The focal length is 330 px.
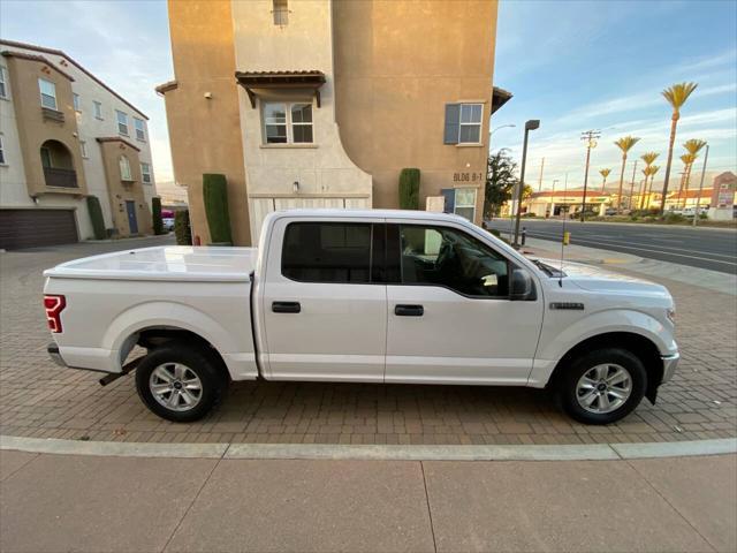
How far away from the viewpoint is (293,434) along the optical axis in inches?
115

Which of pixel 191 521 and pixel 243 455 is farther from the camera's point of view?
pixel 243 455

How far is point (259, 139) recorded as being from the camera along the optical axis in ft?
38.0

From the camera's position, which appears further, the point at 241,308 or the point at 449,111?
the point at 449,111

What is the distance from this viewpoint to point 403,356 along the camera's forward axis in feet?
9.54

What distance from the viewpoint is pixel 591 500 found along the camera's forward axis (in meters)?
2.27

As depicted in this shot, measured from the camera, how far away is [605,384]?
2.99 m

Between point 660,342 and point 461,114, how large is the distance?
1130 cm

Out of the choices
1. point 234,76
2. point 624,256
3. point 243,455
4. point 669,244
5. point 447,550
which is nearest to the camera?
point 447,550

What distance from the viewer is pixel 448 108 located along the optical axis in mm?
12117

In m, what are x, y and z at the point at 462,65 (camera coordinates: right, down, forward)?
(3.33, -7.50, 11.85)

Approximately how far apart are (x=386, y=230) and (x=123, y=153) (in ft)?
96.1

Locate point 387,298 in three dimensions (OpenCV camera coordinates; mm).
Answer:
(159, 188, 2791)

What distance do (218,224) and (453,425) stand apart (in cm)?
1145

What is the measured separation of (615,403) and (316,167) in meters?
10.9

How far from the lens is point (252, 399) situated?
348 cm

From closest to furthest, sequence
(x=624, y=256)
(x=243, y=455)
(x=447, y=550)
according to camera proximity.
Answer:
(x=447, y=550) < (x=243, y=455) < (x=624, y=256)

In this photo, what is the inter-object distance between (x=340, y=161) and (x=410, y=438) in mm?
10552

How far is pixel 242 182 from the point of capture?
495 inches

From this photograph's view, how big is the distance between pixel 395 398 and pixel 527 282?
176 cm

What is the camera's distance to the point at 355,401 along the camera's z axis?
3434mm

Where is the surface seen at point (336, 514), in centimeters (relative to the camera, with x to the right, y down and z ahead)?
(-20, 152, 214)

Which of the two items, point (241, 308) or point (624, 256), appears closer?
point (241, 308)
